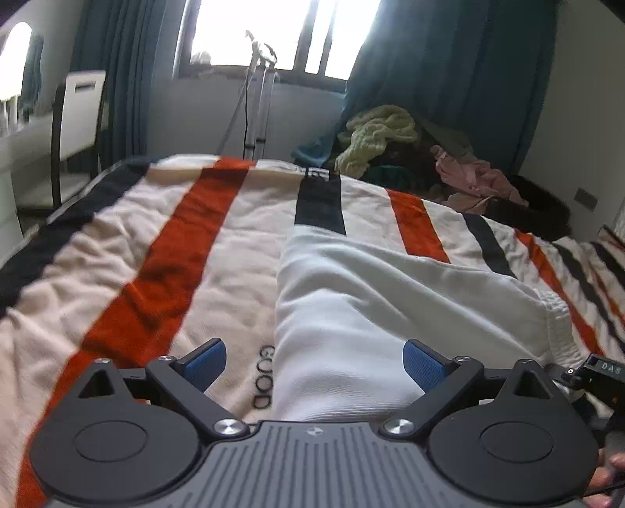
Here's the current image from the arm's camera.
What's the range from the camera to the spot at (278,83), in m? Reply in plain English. About 1.42 m from the camera.
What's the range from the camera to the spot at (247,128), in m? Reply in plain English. About 1.47 m from the camera.
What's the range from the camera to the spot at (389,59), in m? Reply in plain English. About 1.29 m from the camera.
